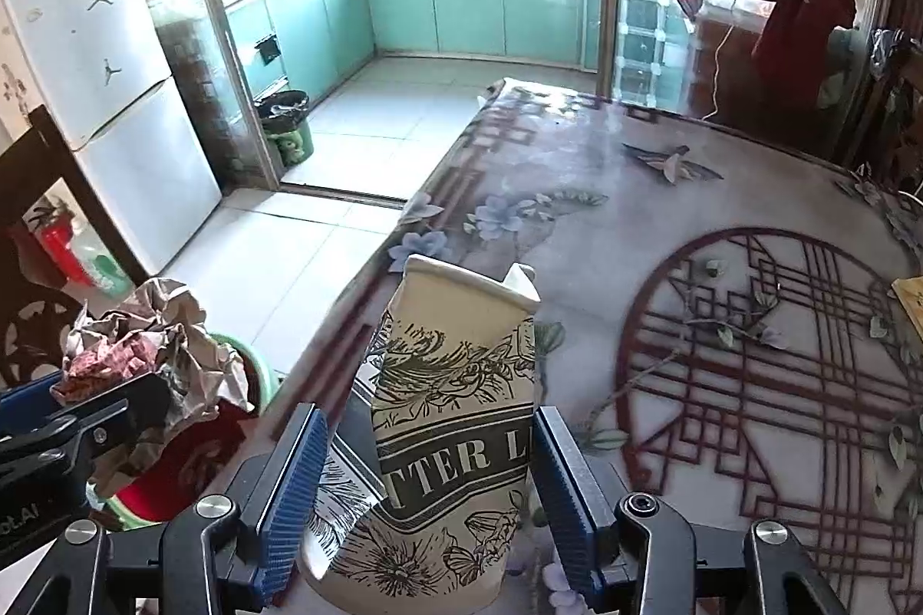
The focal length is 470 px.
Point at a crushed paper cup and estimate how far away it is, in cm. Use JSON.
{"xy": [440, 460], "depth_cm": 10.8}
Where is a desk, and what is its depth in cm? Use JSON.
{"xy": [740, 215], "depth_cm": 43.6}
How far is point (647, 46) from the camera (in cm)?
95.1
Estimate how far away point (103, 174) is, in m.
1.271
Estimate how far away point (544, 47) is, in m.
2.320
